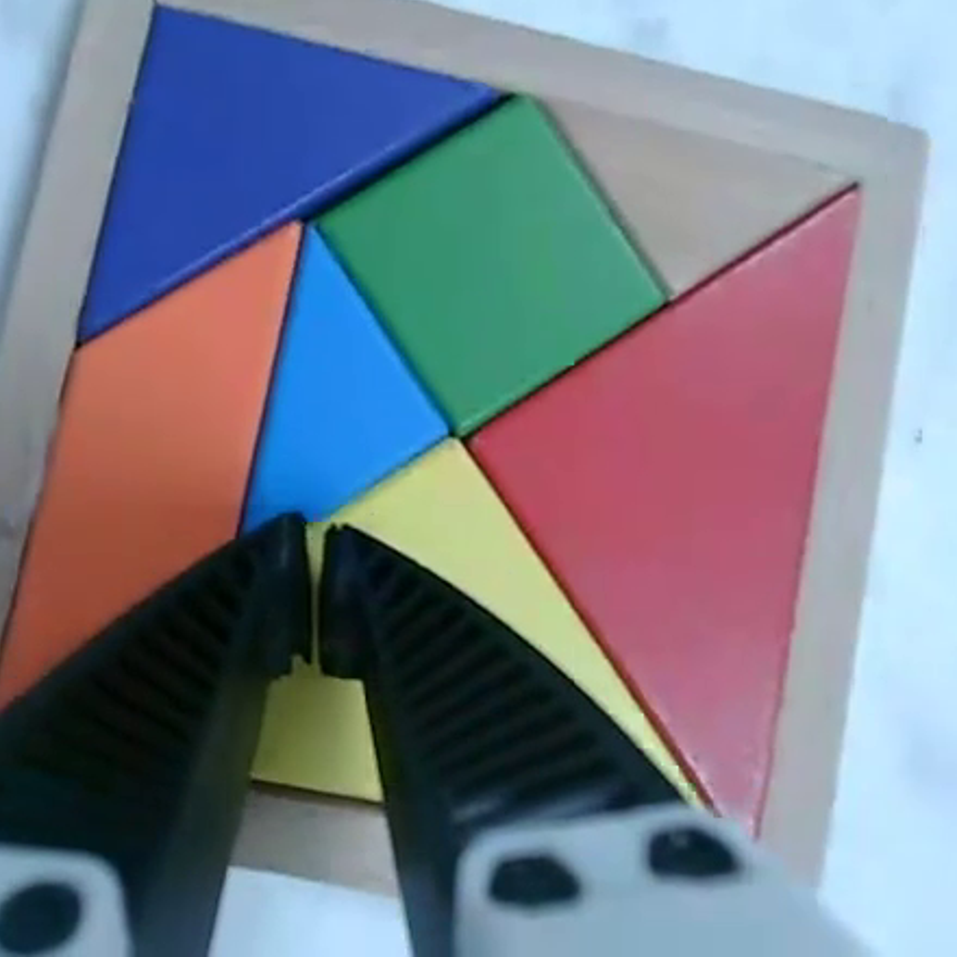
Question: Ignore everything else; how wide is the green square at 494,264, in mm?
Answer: 36 millimetres

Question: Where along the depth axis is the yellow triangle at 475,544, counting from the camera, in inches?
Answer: 5.4 inches

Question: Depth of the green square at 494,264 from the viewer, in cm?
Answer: 13.9 centimetres

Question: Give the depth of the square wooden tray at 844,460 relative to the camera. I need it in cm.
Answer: 14.1 centimetres

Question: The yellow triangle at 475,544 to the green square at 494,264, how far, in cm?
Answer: 4.0 centimetres

